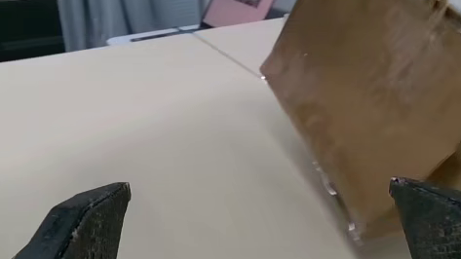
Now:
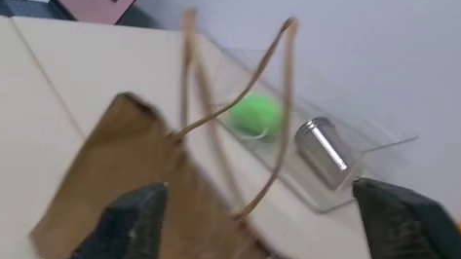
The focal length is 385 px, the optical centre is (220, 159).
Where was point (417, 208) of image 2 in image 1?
on the gripper
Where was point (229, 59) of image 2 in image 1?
hidden
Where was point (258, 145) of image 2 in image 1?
hidden
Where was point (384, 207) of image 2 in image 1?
on the gripper
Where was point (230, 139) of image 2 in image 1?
hidden
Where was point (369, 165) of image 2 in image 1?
out of view
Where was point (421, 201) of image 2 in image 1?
on the gripper
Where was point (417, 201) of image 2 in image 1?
on the gripper
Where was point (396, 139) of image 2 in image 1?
out of view
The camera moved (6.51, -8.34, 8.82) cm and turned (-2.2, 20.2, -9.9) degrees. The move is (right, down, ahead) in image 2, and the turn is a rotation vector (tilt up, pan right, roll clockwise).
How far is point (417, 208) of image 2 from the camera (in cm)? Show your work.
Match in image 1: it moves with the camera, so can't triangulate
Depth by eye ≈ 7.7 cm
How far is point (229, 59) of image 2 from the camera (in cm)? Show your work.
Match in image 1: hidden, so can't triangulate
Depth by eye ≈ 73.9 cm
